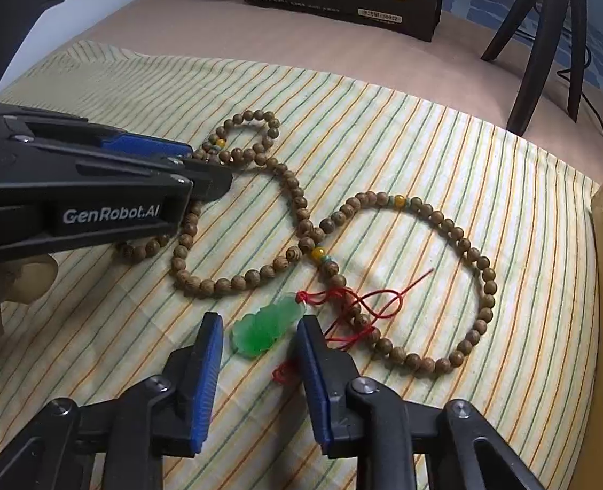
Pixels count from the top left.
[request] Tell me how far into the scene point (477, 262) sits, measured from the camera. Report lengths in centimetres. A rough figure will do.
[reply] Its depth is about 14 cm.
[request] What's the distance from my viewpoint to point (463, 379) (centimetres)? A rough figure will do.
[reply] Somewhere near 11 cm.
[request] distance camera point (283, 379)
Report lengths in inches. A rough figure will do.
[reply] Depth: 5 in.
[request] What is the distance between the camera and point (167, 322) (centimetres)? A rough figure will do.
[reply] About 13 cm.
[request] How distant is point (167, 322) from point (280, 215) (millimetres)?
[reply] That's roughly 71 mm.
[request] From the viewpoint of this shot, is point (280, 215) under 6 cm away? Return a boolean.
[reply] False
